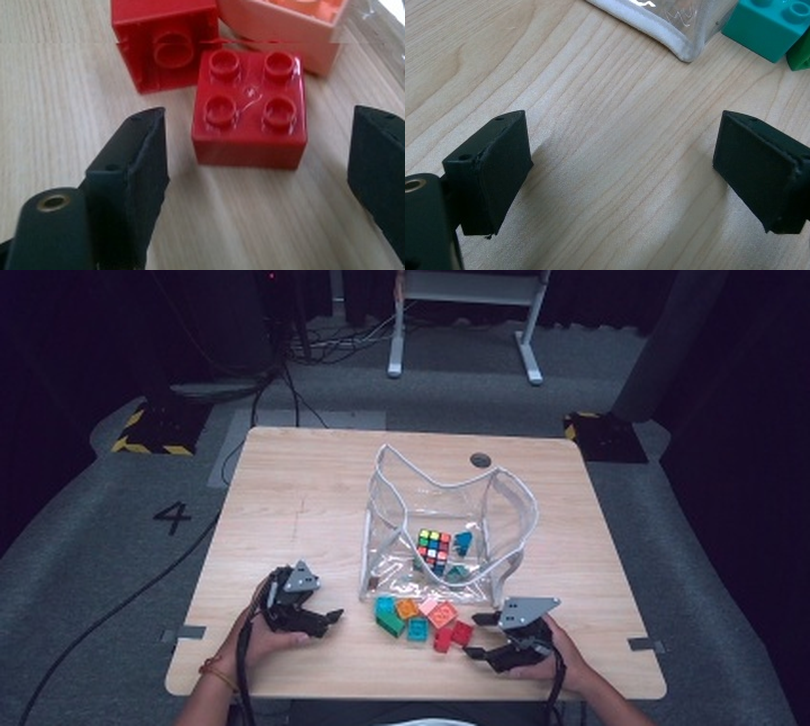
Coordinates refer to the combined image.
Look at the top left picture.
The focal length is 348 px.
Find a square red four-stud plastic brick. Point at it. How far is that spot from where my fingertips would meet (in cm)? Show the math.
Where the fingertips would meet: at (256, 127), depth ≈ 11.2 cm
Square red four-stud plastic brick: at (250, 109), depth ≈ 9.7 cm
Ahead = object depth - fingertip depth = 9.7 - 11.2 = -1.5 cm
Right of the fingertips ≈ -0.3 cm
Down from the fingertips ≈ -0.6 cm
Distance = √(ahead² + right² + down²) = √((-1.5)² + (-0.3)² + (-0.6)²) = 1.6 cm
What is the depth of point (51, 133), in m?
0.117
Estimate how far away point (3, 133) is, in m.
0.118
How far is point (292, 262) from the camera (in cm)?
9.3
